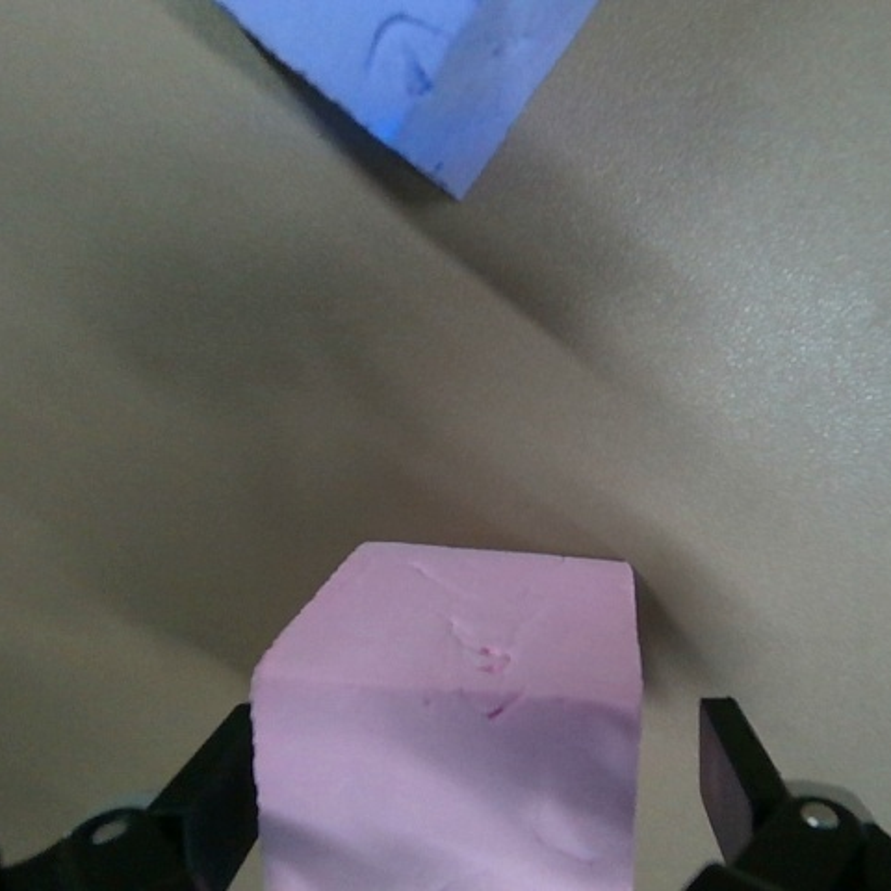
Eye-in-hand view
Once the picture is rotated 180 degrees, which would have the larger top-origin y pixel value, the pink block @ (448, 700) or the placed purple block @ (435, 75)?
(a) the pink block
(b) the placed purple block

b

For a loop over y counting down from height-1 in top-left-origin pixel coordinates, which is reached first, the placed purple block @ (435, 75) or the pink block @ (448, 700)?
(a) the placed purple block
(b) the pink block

b

